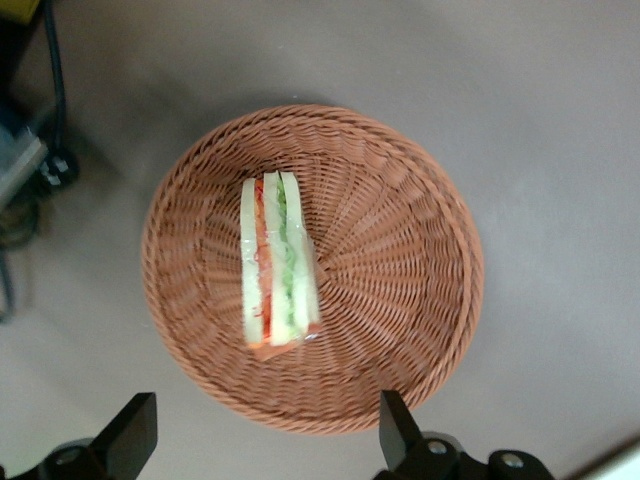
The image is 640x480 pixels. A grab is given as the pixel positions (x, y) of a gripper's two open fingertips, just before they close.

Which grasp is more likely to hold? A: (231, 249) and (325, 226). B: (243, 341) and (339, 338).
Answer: A

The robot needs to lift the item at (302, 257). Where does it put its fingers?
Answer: [[238, 272], [327, 263]]

